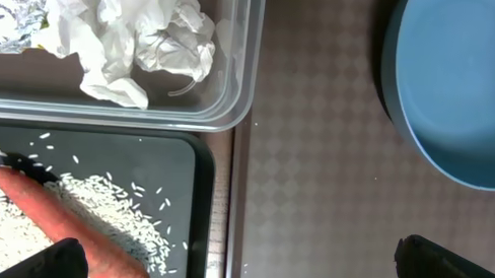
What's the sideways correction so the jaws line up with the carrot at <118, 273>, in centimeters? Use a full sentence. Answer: Relative to the jaws, the side-to-side position of the carrot at <118, 273> is 8.2 centimeters left.
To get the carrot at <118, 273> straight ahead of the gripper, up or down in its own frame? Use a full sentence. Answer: To aim directly at the carrot at <118, 273>, the end effector must shift, in its own frame, down.
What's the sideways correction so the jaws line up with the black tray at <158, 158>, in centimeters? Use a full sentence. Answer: Relative to the jaws, the side-to-side position of the black tray at <158, 158> is 6.0 centimeters left.
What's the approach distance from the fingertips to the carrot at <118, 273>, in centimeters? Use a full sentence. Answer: Ignoring sideways offset, the carrot at <118, 273> is ahead of the fingertips along the gripper's axis by 9.0 centimeters.
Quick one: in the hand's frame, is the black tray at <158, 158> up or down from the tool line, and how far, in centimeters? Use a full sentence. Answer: The TCP, moving up or down in the tool frame to center on the black tray at <158, 158>, needs to go 5.1 centimeters down.
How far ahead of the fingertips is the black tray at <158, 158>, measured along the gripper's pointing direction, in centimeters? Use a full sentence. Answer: Along the tool axis, the black tray at <158, 158> sits beyond the tool tip by 14.5 centimeters.
